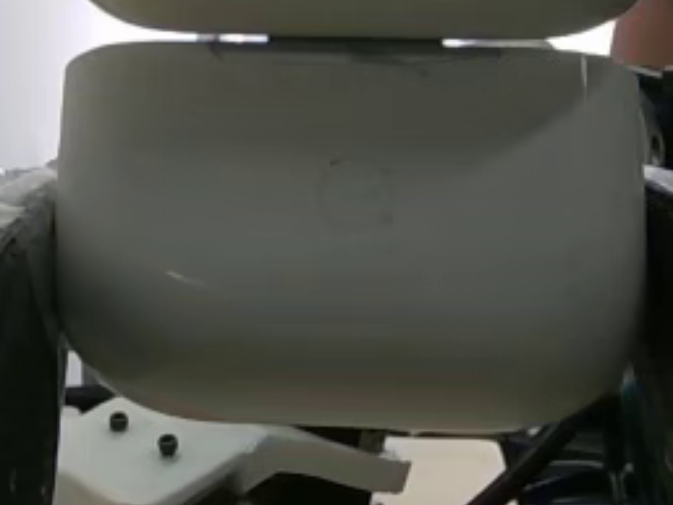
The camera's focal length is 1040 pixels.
[request] what depth is the white case at (354, 262) at
(Unit: millimeters)
[reply] 87 mm.
[request] how far away is the point at (252, 333) from the camera in this shot
(Unit: millimeters)
[reply] 87 mm.
[request] How far from the camera would you say the point at (357, 278) is, in millimeters?
[reply] 87 mm.
[request] Estimate how far from the lens the point at (22, 317) is. (Unit: millimeters)
[reply] 81 mm.
[request] the camera and the point at (485, 328) less than 200 mm apart? (yes/no)
[reply] Yes.
[request] How far into the scene is the point at (273, 124), counting from the camera, in millimeters?
[reply] 88 mm.
